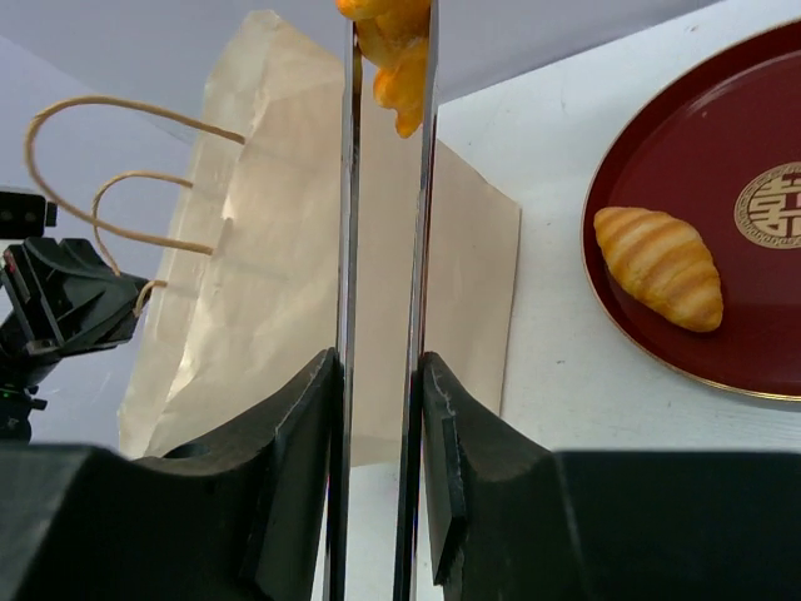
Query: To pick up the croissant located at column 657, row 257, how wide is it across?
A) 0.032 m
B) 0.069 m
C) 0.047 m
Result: B
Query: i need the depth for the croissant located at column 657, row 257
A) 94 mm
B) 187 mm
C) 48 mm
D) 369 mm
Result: D
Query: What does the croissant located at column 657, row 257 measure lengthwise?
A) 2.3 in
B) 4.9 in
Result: B
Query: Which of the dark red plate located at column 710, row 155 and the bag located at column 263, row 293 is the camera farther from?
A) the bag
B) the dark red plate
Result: B
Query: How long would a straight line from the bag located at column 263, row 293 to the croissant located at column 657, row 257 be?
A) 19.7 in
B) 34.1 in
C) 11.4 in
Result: C
